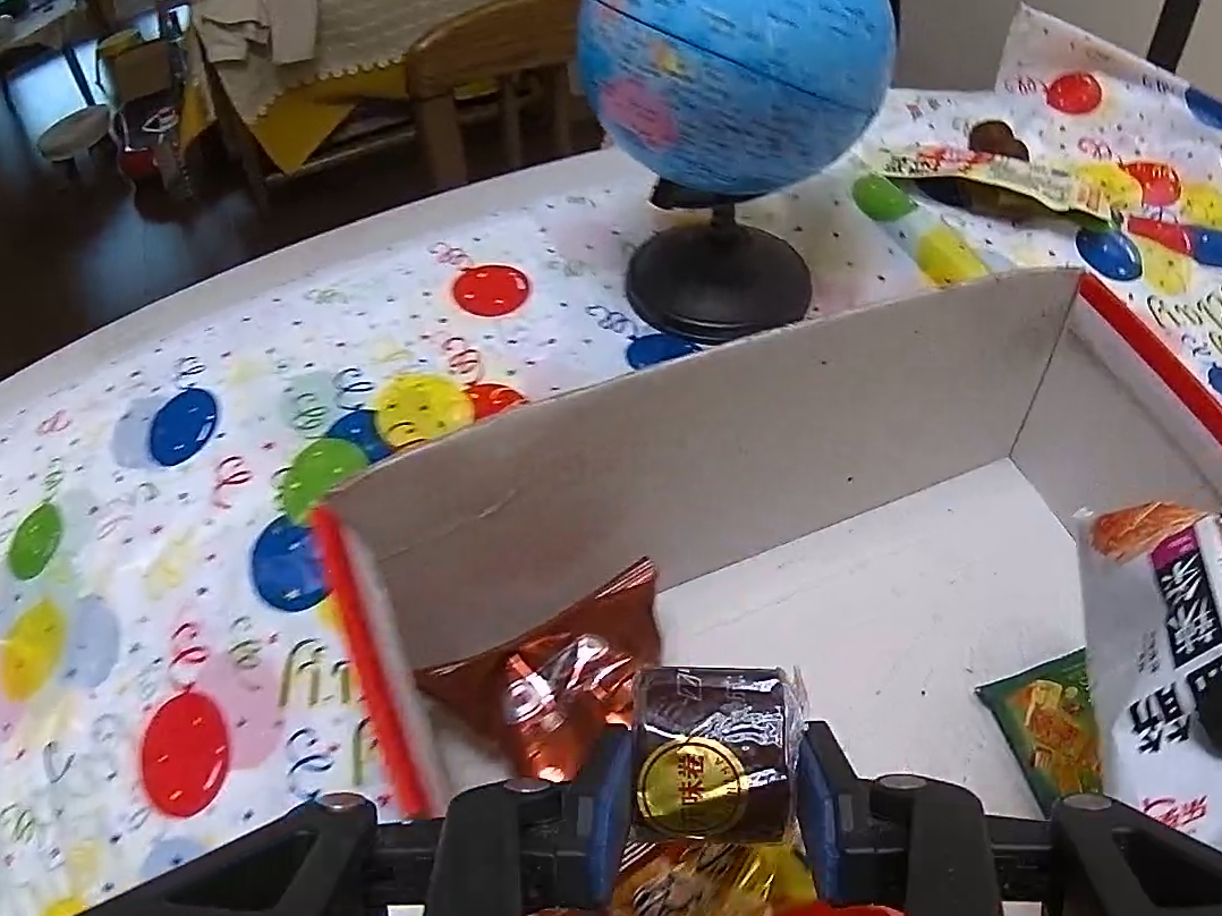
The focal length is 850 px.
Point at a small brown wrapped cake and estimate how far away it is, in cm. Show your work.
Location: (714, 764)
Opposite edges: (713, 841), (718, 668)
Span in pixels = sqrt((718 - 713)**2 + (841 - 668)**2) = 173 px
Physical span ~ 3.1 cm
Distance = focal length * physical span / span in pixels = 850 * 3.1 / 173 = 15.2 cm
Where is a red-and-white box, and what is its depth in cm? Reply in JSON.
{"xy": [723, 444], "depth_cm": 27.5}
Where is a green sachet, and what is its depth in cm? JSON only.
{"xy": [1046, 722], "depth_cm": 28.5}
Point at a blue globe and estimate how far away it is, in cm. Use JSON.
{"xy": [735, 48], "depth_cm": 27.5}
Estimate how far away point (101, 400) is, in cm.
37.2
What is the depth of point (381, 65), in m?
1.53
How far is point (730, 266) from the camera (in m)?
0.42
